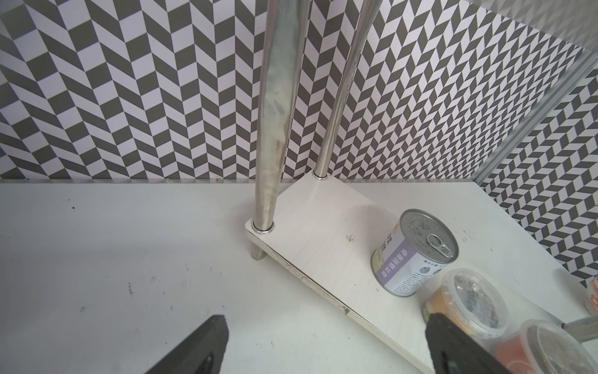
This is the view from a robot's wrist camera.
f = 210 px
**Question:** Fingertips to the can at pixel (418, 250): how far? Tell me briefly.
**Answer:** 0.184m in a straight line.

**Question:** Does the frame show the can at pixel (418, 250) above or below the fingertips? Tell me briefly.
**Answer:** The can at pixel (418, 250) appears above the fingertips in the frame.

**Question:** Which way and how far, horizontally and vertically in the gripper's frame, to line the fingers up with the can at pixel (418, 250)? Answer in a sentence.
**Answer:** Move the gripper 0.115m to the right and 0.067m down.

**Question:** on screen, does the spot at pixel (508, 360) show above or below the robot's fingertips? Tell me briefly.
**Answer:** In the frame, the spot at pixel (508, 360) is below the robot's fingertips.

